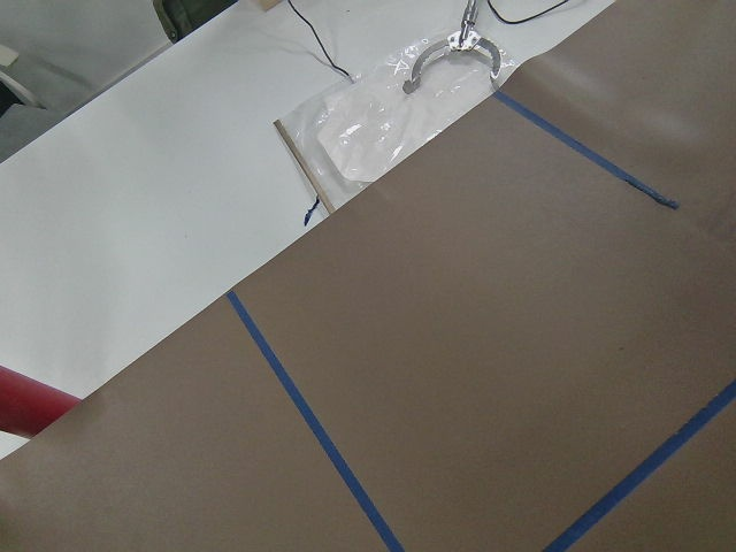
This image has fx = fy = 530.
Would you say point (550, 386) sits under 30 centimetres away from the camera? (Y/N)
N
